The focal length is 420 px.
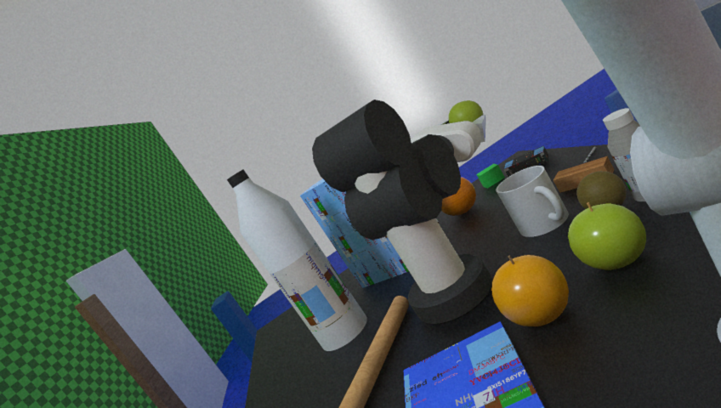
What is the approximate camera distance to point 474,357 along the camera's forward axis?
0.436 metres

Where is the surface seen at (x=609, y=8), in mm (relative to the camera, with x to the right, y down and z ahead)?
(114, -90, 192)

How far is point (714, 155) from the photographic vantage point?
213 millimetres

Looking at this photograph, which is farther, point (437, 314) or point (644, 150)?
point (437, 314)

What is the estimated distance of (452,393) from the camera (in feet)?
1.338

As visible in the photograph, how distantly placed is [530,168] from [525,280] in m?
0.279

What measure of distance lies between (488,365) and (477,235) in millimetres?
343

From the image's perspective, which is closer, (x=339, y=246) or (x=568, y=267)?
(x=568, y=267)

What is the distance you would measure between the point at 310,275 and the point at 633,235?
1.366 ft

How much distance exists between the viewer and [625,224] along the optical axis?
417 mm

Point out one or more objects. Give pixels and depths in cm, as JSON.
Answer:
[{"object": "block", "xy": [577, 172], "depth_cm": 66.0}, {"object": "box", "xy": [526, 161], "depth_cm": 87.2}, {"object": "mug", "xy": [532, 201], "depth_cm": 59.0}]

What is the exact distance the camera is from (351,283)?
0.883 meters

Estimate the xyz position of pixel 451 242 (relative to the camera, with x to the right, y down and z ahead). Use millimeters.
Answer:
(168, 71, 769)

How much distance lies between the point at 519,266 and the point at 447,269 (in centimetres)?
13.0

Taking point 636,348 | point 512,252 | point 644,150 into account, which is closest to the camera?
point 644,150

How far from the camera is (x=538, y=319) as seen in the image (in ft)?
1.348

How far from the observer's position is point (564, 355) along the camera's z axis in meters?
0.382

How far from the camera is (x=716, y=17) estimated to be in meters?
1.443
